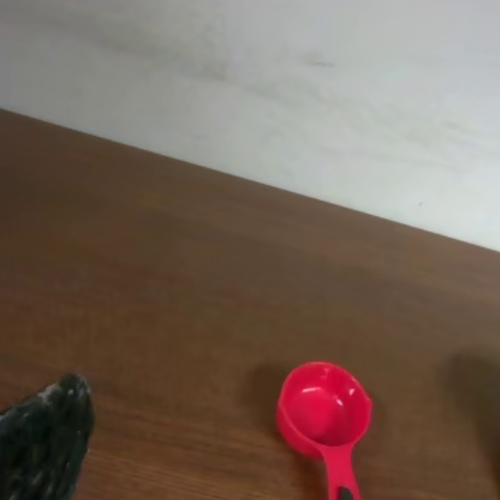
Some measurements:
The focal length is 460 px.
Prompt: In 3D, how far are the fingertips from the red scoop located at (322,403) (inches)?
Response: 9.0

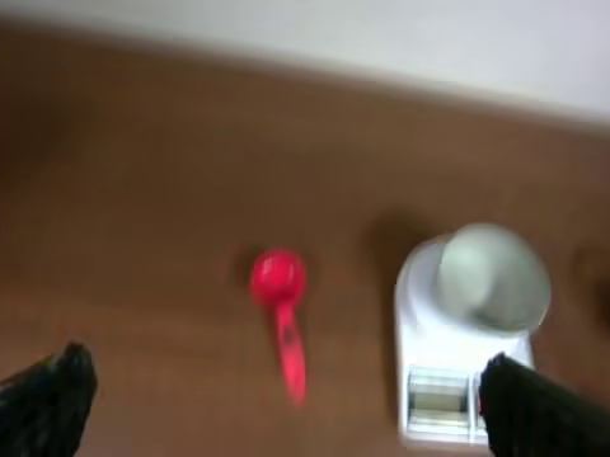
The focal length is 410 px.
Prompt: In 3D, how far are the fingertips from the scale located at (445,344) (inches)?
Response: 15.5

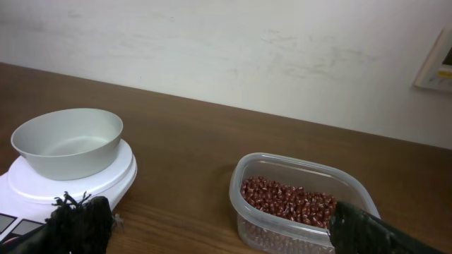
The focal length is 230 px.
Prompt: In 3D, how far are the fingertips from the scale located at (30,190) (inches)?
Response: 11.1

